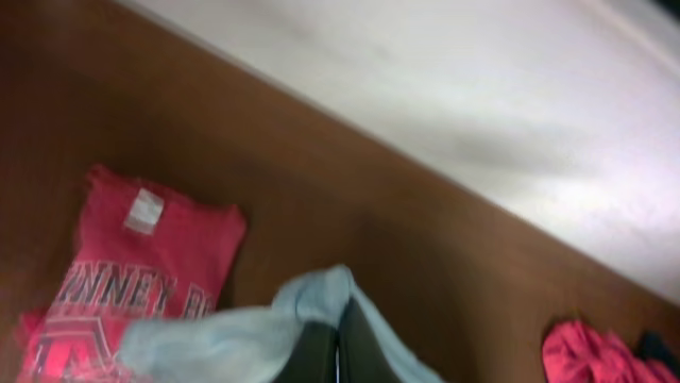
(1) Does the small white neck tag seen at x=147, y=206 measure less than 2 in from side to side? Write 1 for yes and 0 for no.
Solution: 1
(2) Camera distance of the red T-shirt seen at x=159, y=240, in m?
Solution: Close to 0.412 m.
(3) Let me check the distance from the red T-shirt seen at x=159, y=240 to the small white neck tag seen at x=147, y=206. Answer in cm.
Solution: They're about 4.5 cm apart.
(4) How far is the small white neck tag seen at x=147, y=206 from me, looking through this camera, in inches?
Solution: About 16.4 in.
